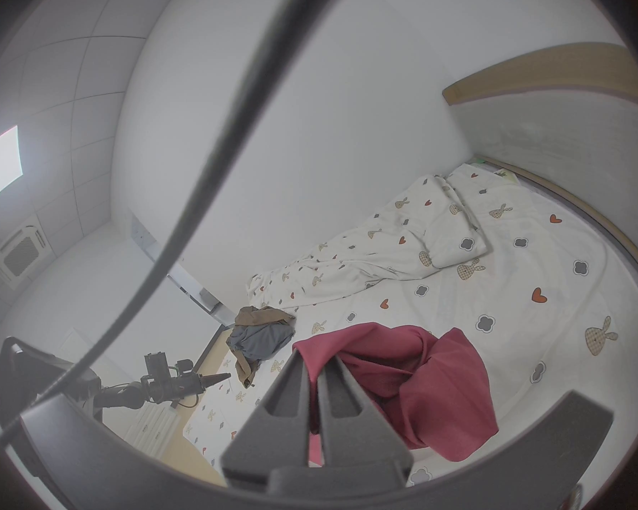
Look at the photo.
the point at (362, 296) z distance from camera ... 74.4 cm
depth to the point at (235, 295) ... 205.4 cm
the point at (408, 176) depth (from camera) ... 97.8 cm
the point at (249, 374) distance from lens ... 79.7 cm
